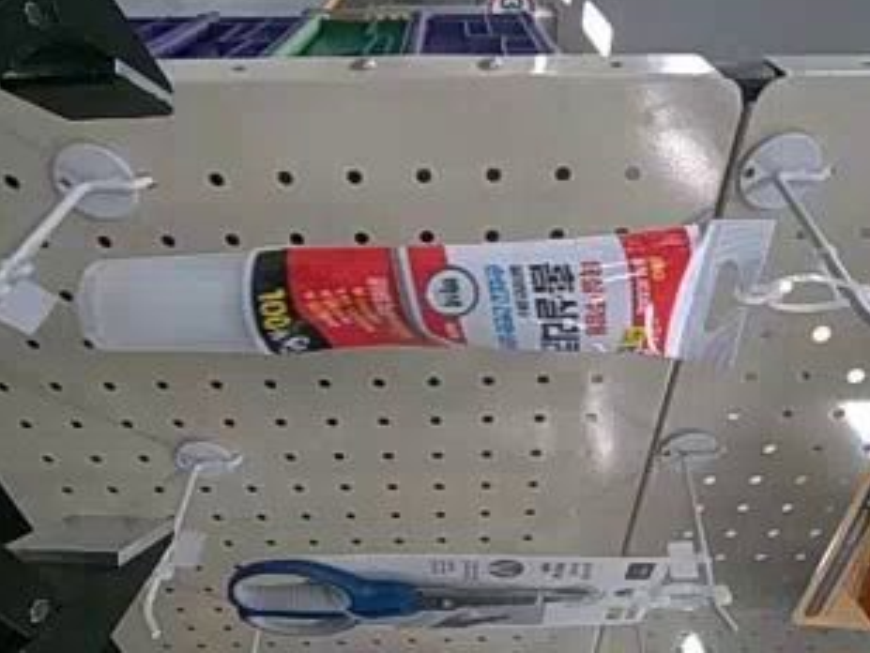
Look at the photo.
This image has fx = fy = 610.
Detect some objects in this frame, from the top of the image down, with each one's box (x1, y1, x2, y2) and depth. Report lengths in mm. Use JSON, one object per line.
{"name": "red packaged item", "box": [79, 220, 774, 363], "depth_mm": 178}
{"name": "white plastic hook", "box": [659, 431, 740, 633], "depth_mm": 357}
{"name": "white plastic hook", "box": [144, 442, 245, 639], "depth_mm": 355}
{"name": "blue handled scissors", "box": [228, 560, 597, 636], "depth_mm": 287}

